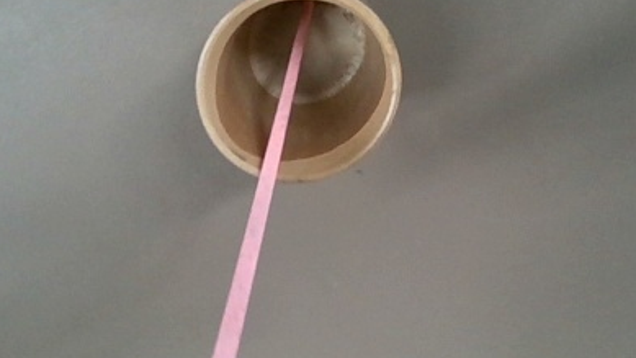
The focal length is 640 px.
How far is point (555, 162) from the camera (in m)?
0.39
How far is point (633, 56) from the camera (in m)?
0.37
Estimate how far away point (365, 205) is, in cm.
40.9
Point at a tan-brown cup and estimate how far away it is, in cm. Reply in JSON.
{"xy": [350, 64], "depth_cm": 36.4}
